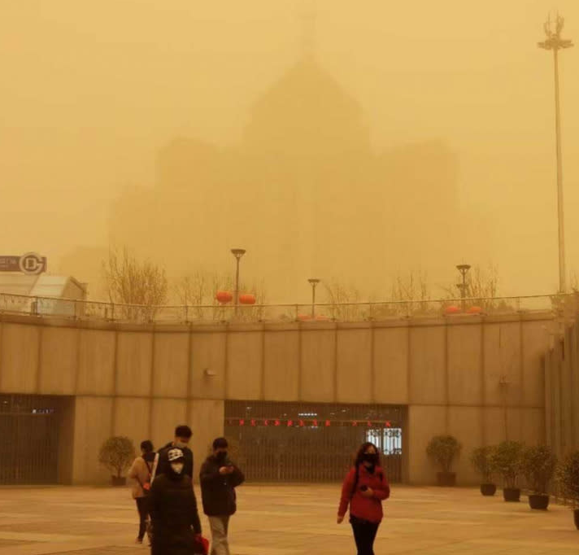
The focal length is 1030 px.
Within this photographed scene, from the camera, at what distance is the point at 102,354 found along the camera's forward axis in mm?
41750

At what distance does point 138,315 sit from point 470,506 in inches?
764

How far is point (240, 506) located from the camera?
27.0 metres

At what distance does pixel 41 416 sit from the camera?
41.2 meters

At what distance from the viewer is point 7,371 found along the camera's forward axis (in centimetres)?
3885

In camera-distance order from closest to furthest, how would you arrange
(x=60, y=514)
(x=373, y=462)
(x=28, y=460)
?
(x=373, y=462) < (x=60, y=514) < (x=28, y=460)

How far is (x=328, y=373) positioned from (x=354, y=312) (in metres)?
2.98

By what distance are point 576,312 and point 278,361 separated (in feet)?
48.9

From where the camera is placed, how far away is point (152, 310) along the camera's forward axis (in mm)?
44142

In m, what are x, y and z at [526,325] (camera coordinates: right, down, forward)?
(9.54, 1.92, 41.46)

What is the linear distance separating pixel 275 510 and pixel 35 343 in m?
17.3

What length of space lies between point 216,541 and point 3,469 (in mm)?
28819

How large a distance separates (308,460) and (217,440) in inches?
1203

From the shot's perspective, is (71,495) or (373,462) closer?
(373,462)

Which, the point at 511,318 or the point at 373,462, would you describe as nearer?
the point at 373,462

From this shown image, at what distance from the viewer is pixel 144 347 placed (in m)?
42.6

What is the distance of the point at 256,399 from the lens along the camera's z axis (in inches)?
1672

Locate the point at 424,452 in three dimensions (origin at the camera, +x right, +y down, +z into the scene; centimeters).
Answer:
(551, 713, 4184)

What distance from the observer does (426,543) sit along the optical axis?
17.5 metres

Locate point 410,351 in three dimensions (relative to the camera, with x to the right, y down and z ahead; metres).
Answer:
(4.96, 3.06, 42.31)

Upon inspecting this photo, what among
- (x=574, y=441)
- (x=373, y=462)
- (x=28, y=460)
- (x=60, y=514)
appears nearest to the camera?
(x=373, y=462)

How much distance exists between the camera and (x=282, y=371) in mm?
42605

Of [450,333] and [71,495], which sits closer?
[71,495]
